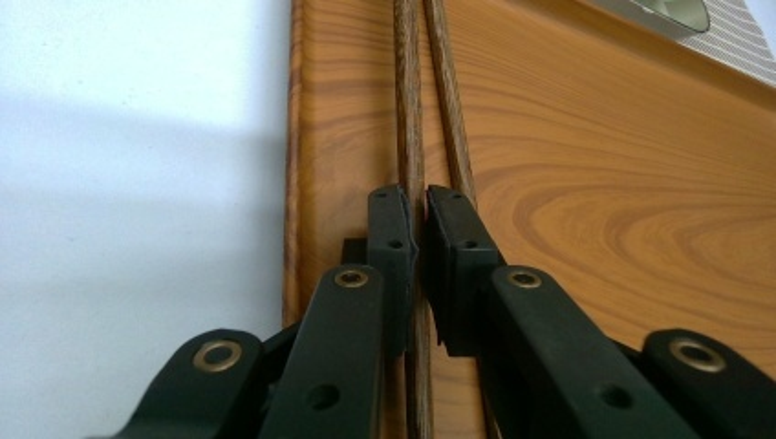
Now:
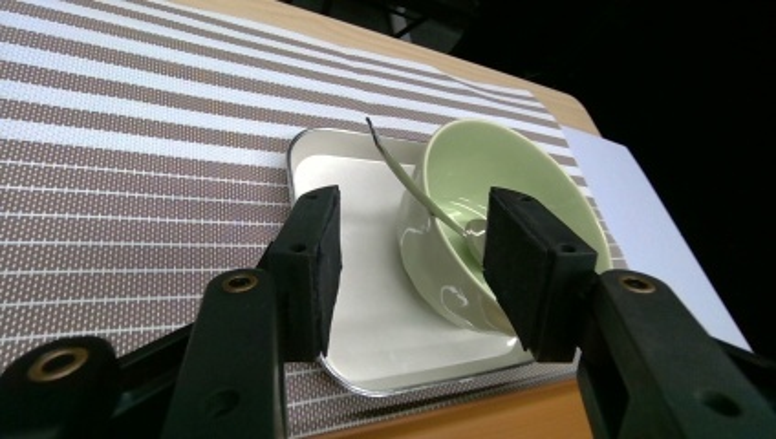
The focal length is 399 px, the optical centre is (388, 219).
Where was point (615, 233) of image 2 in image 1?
[756, 20]
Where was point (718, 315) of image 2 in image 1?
out of view
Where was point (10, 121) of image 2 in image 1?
out of view
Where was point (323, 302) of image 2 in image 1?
on the gripper
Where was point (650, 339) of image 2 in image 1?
on the gripper
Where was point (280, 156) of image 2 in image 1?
out of view
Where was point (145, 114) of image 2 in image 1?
out of view
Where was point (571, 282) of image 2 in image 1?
on the gripper
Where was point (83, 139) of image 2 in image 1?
out of view
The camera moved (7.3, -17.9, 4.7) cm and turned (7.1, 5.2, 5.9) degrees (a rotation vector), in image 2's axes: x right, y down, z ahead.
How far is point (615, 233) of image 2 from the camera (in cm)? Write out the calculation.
Same point in image 1: (756, 20)
Lens distortion: small
Without the rotation = (756, 20) rotated by (-7.1, -5.2, -5.9) degrees = (660, 60)
Disparity in y = 60 - 233 = -173 px
Pixels from centre = 60 - 219 = -159 px
Depth = (focal length * move down - pixels from centre * move ahead) / disparity = (399 * (-17.9) - (-159) * 4.7) / (-173) = (-7142.1 - (-747.3)) / (-173) = -6394.8 / (-173) = 37.0 cm
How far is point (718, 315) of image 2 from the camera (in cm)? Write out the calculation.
Same point in image 1: out of view, so can't triangulate
Depth by eye ≈ 38.3 cm
